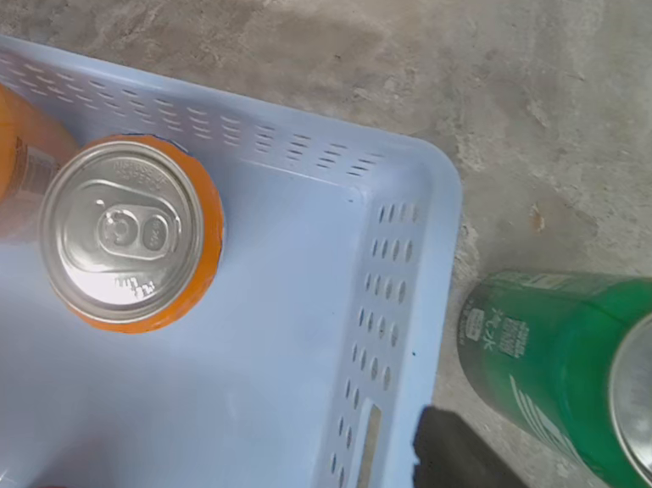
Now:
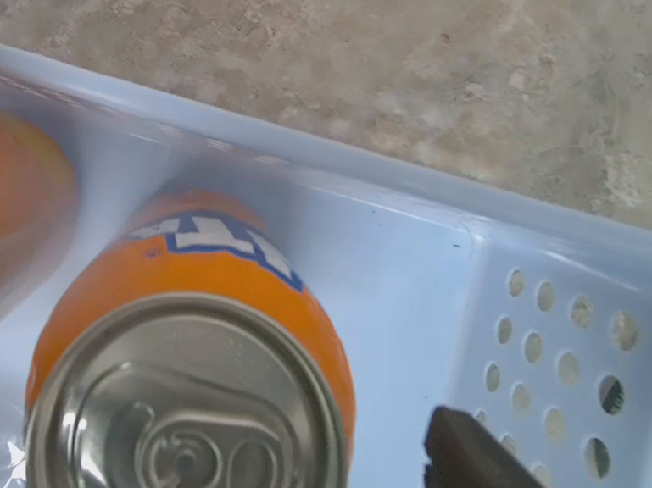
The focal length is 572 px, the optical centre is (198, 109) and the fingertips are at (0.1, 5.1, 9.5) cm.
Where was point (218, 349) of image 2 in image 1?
[139, 173]
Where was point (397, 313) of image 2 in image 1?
[309, 251]
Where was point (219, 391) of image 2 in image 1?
[138, 195]
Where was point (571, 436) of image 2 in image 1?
[390, 287]
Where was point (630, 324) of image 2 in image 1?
[415, 207]
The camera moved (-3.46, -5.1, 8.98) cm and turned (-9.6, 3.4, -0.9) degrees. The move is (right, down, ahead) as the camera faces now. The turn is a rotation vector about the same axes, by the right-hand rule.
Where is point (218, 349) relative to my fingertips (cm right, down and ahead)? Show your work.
In image 1: (139, 173)
Lens distortion: small
Without the rotation = (139, 173) rotated by (9.6, -3.4, 0.9) degrees = (104, 76)
Disparity in y = 76 - 349 = -273 px
Pixels from centre = 76 - 109 = -33 px
Depth = (focal length * move down - pixels from centre * move ahead) / disparity = (572 * (-5.1) - (-33) * 8.98) / (-273) = (-2917.2 - (-296.34)) / (-273) = -2620.86 / (-273) = 9.6 cm
Right of the camera ~ 0.3 cm
Down from the camera ~ 3.7 cm
From the fingertips = (right, down, depth) - fingertips = (0.3, 3.7, 9.6) - (0.1, 5.1, 9.5) = (0.2, -1.4, 0.1) cm
Would the fingertips close on that exact spot? maybe
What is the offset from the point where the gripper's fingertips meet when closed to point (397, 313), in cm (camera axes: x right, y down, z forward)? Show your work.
In image 1: (309, 251)
Lens distortion: small
Without the rotation = (309, 251) rotated by (9.6, -3.4, 0.9) degrees = (270, 153)
Disparity in y = 153 - 313 = -160 px
Pixels from centre = 153 - 109 = 44 px
Depth = (focal length * move down - pixels from centre * move ahead) / disparity = (572 * (-5.1) - 44 * 8.98) / (-160) = (-2917.2 - 395.12) / (-160) = -3312.32 / (-160) = 20.7 cm
Right of the camera ~ 7.2 cm
Down from the camera ~ 6.9 cm
From the fingertips = (right, down, depth) - fingertips = (7.2, 6.9, 20.7) - (0.1, 5.1, 9.5) = (7.1, 1.8, 11.2) cm
Would the fingertips close on that exact spot? no
